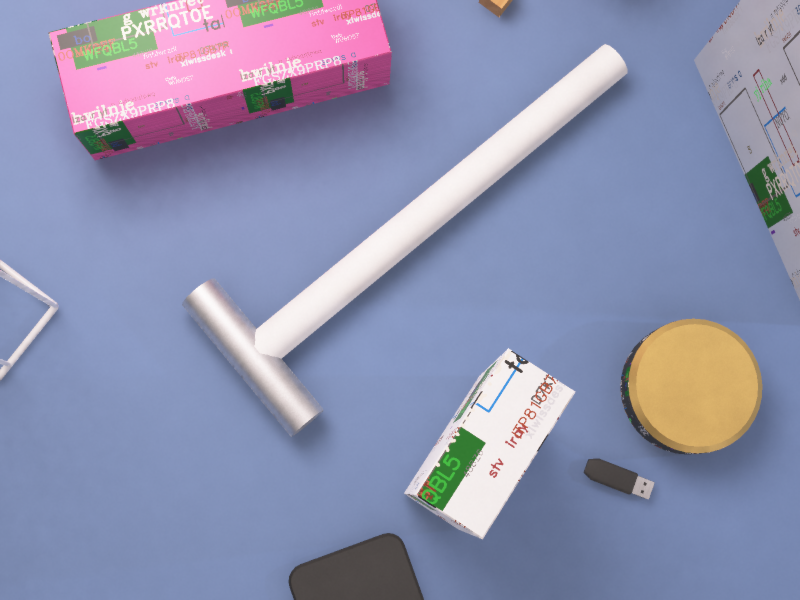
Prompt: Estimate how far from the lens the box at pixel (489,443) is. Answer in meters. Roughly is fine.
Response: 0.70 m

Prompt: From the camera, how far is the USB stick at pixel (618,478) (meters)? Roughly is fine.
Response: 0.86 m

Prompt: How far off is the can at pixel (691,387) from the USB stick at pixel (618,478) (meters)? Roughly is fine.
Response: 0.08 m

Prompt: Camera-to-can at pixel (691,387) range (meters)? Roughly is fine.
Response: 0.84 m

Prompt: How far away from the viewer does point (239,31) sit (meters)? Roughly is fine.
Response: 0.83 m

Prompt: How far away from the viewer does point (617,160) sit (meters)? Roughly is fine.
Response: 0.90 m

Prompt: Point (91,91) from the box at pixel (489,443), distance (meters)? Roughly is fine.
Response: 0.34 m

